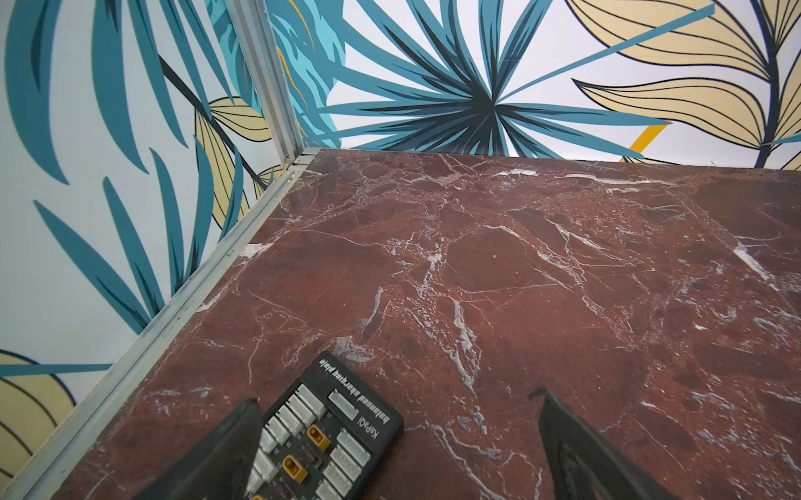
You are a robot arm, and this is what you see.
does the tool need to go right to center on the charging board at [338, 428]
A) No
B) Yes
A

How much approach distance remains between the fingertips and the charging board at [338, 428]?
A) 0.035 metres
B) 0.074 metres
A

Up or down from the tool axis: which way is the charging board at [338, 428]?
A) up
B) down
B

